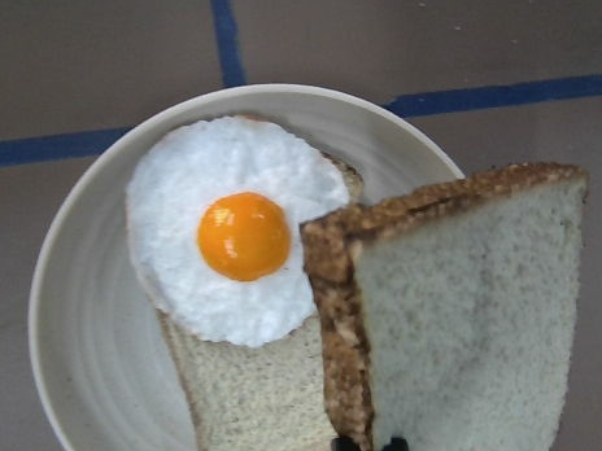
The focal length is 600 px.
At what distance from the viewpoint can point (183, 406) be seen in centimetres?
25.8

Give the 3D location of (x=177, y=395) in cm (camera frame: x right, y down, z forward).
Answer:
(-5.3, 7.3, 25.8)

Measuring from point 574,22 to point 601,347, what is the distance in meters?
0.16

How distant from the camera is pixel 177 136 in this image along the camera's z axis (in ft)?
0.77

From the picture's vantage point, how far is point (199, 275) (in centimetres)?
23.6

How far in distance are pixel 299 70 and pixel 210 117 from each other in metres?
0.05

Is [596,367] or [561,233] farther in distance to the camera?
[596,367]

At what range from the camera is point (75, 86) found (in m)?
0.25

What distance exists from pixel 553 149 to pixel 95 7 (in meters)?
0.21

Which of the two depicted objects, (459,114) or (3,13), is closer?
(3,13)

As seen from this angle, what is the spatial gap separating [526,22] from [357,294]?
20.2cm

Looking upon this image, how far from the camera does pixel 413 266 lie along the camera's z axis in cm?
14.1

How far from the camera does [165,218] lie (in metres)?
0.23

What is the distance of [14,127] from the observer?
0.815ft

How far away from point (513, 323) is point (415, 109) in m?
0.13

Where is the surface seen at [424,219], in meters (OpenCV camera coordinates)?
(0.029, -0.001, 0.141)

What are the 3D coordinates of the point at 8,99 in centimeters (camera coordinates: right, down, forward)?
(-11.6, -5.0, 24.7)

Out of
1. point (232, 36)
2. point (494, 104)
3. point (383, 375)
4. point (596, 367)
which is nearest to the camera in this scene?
point (383, 375)

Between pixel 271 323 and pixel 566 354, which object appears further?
pixel 271 323

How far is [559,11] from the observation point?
0.912 feet

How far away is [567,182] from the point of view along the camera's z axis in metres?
0.18

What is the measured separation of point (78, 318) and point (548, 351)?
17.8 cm

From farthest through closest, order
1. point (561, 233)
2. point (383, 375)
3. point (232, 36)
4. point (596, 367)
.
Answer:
point (596, 367) → point (232, 36) → point (561, 233) → point (383, 375)
